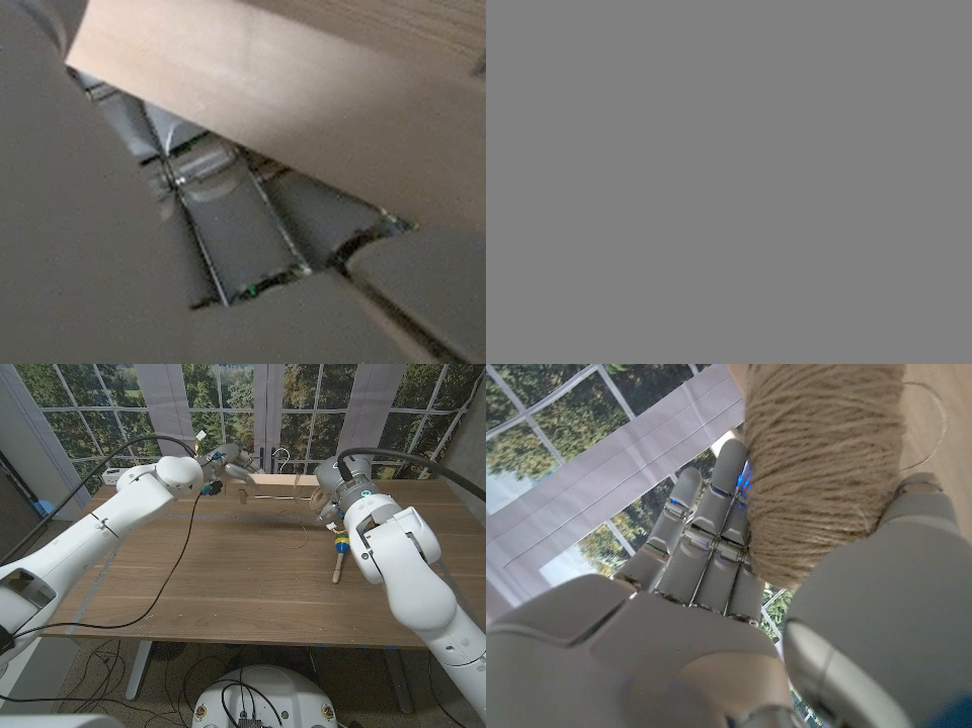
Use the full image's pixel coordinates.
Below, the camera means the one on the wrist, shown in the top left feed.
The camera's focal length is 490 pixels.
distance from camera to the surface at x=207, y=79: 12.7 cm
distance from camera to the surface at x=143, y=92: 13.2 cm
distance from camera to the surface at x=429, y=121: 12.0 cm
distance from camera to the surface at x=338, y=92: 12.1 cm
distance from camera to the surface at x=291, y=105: 12.5 cm
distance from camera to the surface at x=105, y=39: 12.8 cm
